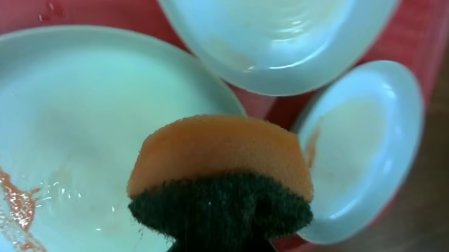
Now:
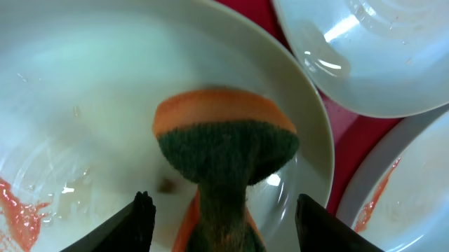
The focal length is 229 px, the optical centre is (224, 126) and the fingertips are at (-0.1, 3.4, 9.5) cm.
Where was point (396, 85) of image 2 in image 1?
[294, 72]
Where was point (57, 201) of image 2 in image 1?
[46, 187]
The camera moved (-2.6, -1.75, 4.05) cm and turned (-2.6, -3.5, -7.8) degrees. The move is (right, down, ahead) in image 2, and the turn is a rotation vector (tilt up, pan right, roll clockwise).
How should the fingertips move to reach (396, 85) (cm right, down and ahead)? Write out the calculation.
Same point in image 1: (294, 72)
Lens distortion: small
Without the rotation = (294, 72) rotated by (2.6, 3.5, 7.8) degrees = (318, 71)
Parallax in x = 318 − 396 = -78 px
Pixels from centre = 318 − 224 = 94 px
Depth = (focal length × move right − pixels from centre × move ahead) / parallax = (229 × (-2.6) − 94 × 4.05) / (-78) = (-595.4 − 380.7) / (-78) = -976.1 / (-78) = 12.5 cm
Right of the camera = (x − centre x) × depth / focal length = (396 − 224) × 12.5 / 229 = 9.4 cm
Down from the camera = (y − centre y) × depth / focal length = (85 − 126) × 12.5 / 229 = -2.2 cm
From the fingertips = (right, down, depth) − fingertips = (9.4, -2.2, 12.5) − (-0.1, 3.4, 9.5) = (9.5, -5.6, 3.0) cm
Between the fingers? no
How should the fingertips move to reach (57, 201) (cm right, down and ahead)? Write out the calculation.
Same point in image 1: (46, 187)
Lens distortion: small
Without the rotation = (46, 187) rotated by (2.6, 3.5, 7.8) degrees = (63, 151)
Parallax in y = 151 − 201 = -50 px
Pixels from centre = 151 − 126 = 25 px
Depth = (focal length × move down − pixels from centre × move ahead) / parallax = (229 × (-1.75) − 25 × 4.05) / (-50) = (-400.75 − 101.25) / (-50) = -502 / (-50) = 10.0 cm
Right of the camera = (x − centre x) × depth / focal length = (57 − 224) × 10.0 / 229 = -7.3 cm
Down from the camera = (y − centre y) × depth / focal length = (201 − 126) × 10.0 / 229 = 3.3 cm
From the fingertips = (right, down, depth) − fingertips = (-7.3, 3.3, 10.0) − (-0.1, 3.4, 9.5) = (-7.2, -0.1, 0.5) cm
Between the fingers? no
